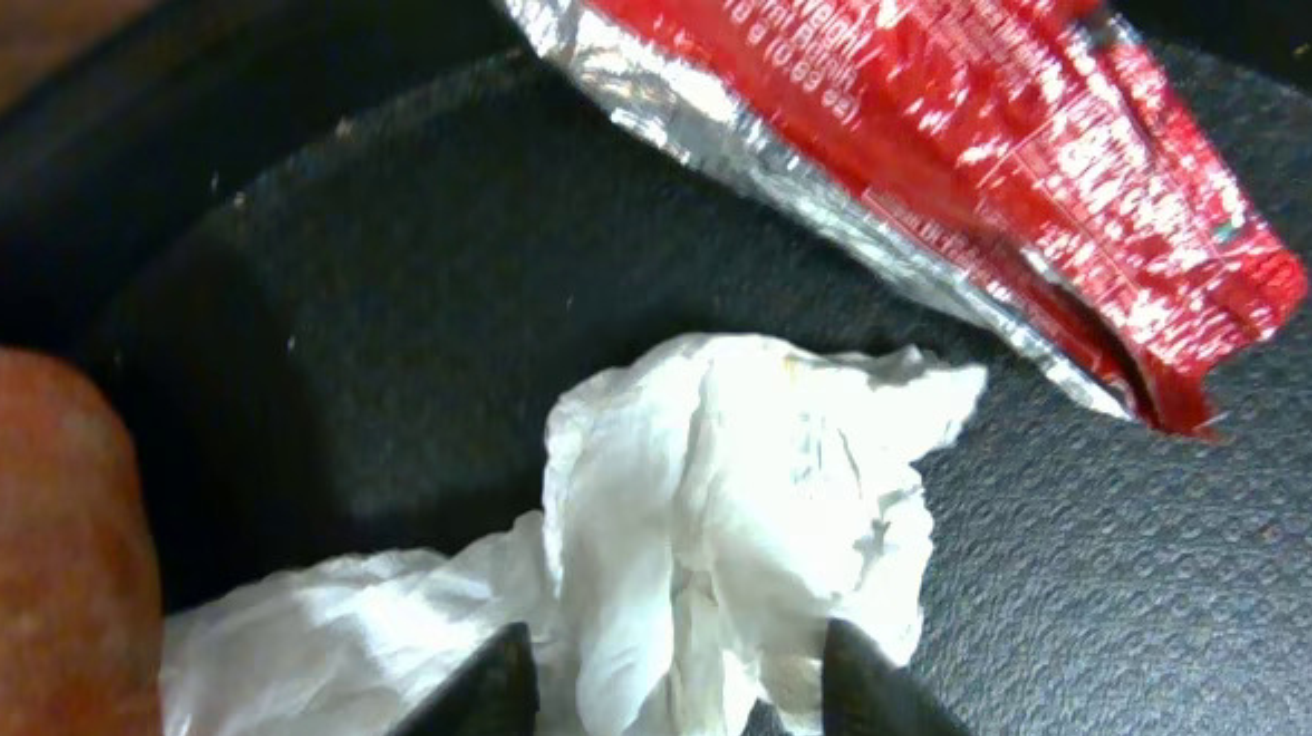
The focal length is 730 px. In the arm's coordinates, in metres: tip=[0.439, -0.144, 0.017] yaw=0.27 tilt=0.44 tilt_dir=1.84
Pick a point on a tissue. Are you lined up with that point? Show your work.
Tissue: at (730, 527)
Going straight down, the gripper lands at: (677, 659)
Error right in the image ≈ 0.007 m
Error up in the image ≈ 0.017 m
Image right, in the arm's axes = (cos(yaw), sin(yaw)) = (cos(0.27), sin(0.27)) = (0.964, 0.267)
Image up, in the arm's axes = (-sin(yaw), cos(yaw)) = (-0.267, 0.964)
Move = error right * image right + error up * image up = 0.007 * (0.964, 0.267) + 0.017 * (-0.267, 0.964) = (0.002, 0.018) m
New position = tip + move = (0.439, -0.144) + (0.002, 0.018) = (0.441, -0.126) m
Length of the move = sqrt(0.002^2 + 0.018^2) = 0.018 m
Lined up (within 0.02 m)? 0.018 < 0.02, so yes
